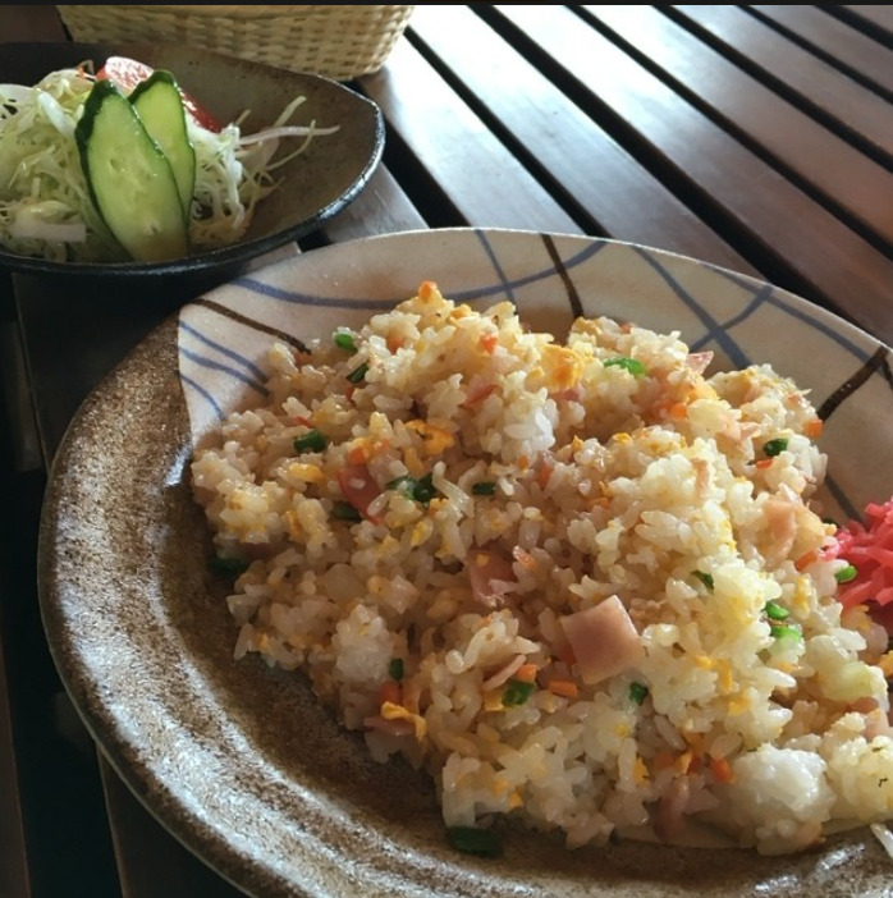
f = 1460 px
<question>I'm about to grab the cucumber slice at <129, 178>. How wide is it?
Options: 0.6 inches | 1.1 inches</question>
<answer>1.1 inches</answer>
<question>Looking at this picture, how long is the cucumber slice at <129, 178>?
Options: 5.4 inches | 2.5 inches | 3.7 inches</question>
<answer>2.5 inches</answer>
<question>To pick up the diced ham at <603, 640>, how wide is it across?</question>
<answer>0.7 inches</answer>
